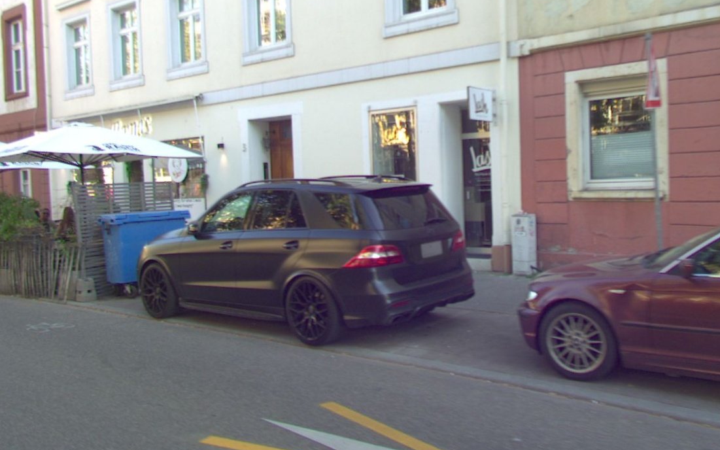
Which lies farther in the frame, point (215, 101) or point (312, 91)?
point (215, 101)

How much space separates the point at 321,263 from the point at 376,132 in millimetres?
6076

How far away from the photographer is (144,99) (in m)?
16.7

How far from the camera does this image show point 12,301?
433 inches

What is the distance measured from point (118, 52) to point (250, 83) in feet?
18.0

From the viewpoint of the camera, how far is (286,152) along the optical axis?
47.8 feet

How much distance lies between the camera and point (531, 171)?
1022cm

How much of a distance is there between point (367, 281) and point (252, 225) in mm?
1842

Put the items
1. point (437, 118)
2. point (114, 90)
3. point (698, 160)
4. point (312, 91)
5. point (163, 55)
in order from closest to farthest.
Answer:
point (698, 160)
point (437, 118)
point (312, 91)
point (163, 55)
point (114, 90)

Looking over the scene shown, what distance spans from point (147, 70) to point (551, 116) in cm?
1087

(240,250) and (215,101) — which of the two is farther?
(215,101)

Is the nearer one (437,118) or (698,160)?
(698,160)

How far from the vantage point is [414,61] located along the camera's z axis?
37.4 feet

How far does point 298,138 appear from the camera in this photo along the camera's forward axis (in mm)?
13362

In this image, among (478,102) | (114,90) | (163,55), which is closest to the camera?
(478,102)

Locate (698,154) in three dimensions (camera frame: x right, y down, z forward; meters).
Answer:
(4.53, -0.92, 8.45)

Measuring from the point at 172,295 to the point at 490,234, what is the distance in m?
5.05

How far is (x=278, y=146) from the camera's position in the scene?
14.7 metres

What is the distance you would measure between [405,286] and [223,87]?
31.9 feet

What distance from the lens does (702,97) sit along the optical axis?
27.4ft

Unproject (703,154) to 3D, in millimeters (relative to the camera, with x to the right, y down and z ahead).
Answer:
(4579, -918, 8406)

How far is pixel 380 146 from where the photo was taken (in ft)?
40.8

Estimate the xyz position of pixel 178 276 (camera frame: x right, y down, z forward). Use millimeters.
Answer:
(-2240, 617, 8274)
